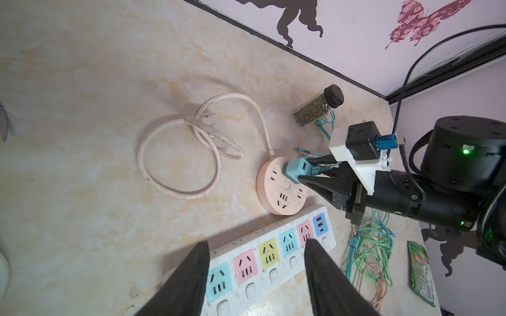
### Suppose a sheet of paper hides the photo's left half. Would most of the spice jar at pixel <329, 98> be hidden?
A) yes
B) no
B

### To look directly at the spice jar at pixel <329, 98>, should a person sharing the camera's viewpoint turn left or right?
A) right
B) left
A

